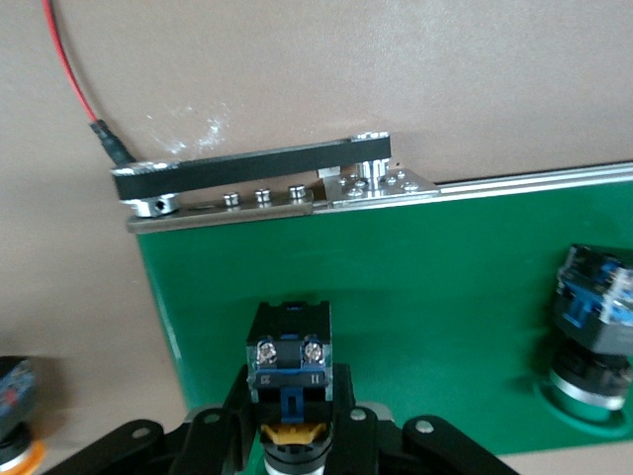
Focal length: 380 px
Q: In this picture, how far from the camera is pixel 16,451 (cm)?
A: 25.1 cm
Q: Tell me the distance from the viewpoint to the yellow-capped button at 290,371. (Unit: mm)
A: 125 mm
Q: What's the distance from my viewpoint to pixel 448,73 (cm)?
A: 20.9 cm
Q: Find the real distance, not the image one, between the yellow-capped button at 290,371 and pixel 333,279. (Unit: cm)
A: 5.6 cm
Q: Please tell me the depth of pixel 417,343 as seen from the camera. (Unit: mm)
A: 185 mm
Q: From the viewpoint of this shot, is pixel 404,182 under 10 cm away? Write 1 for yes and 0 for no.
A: 0
